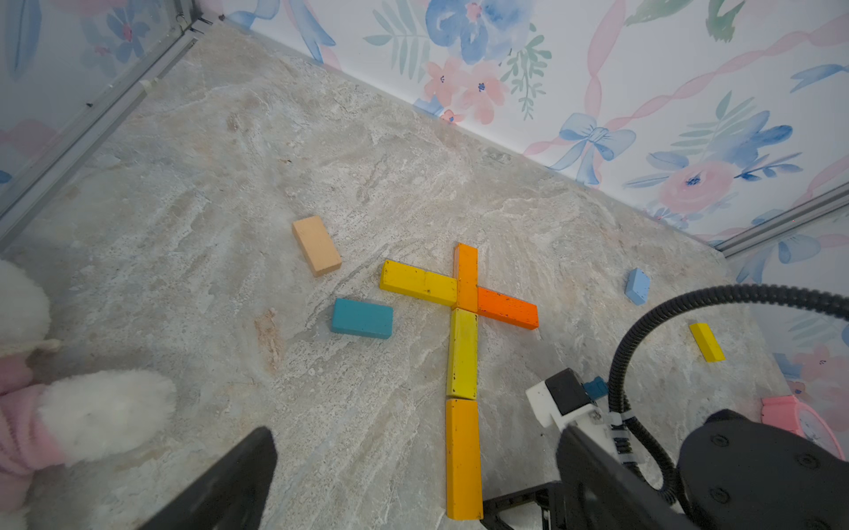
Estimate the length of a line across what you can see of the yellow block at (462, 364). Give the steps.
True size: about 8.7 cm
Edge pixels: (461, 397), (466, 311)
Size in pixels = sqrt((466 - 461)^2 + (397 - 311)^2) = 86 px
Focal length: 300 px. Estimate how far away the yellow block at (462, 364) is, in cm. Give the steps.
Distance from the camera = focal length * true size / size in pixels = 300 * 8.7 / 86 = 30.3 cm
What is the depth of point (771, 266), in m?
0.662
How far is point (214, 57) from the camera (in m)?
0.385
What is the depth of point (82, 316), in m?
0.227
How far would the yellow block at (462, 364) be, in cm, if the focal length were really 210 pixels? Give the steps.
Distance from the camera = focal length * true size / size in pixels = 210 * 8.7 / 86 = 21.2 cm
